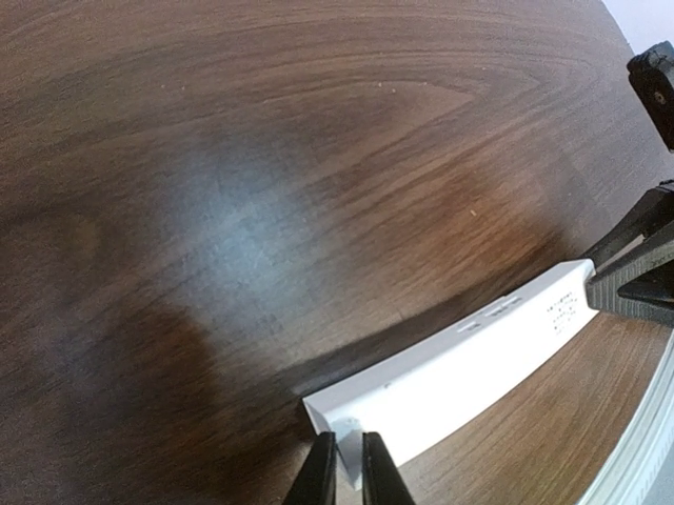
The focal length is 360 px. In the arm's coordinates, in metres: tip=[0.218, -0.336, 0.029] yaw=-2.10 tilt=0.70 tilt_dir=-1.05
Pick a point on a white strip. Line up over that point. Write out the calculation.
White strip: at (424, 391)
Where the gripper would land: (349, 447)
Error right in the image: about 0.026 m
Error up in the image: about 0.014 m
Image right, in the arm's axes = (cos(yaw), sin(yaw)) = (cos(-2.10), sin(-2.10)) = (-0.505, -0.863)
Image up, in the arm's axes = (-sin(yaw), cos(yaw)) = (0.863, -0.505)
Move = error right * image right + error up * image up = 0.026 * (-0.505, -0.863) + 0.014 * (0.863, -0.505) = (-0.001, -0.030) m
Target = tip + move = (0.218, -0.336) + (-0.001, -0.030) = (0.217, -0.366) m
Distance to move = sqrt((-0.001)^2 + (-0.030)^2) = 0.030 m
Lined up to begin with (within 0.02 m)? 0.030 >= 0.02, so no
